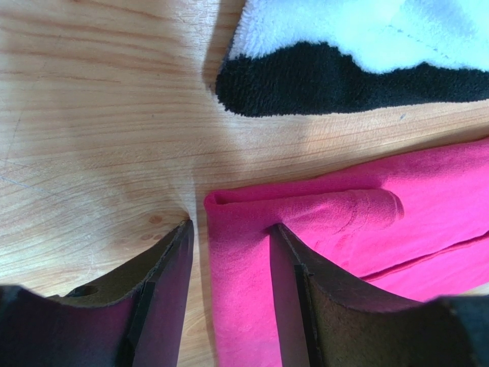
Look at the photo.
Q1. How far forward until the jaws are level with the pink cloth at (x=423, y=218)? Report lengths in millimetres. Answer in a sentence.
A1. The forward offset of the pink cloth at (x=423, y=218) from the gripper's fingertips along the gripper's axis is 39 millimetres.

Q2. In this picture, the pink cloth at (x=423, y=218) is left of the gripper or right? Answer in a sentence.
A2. The pink cloth at (x=423, y=218) lies to the gripper's right.

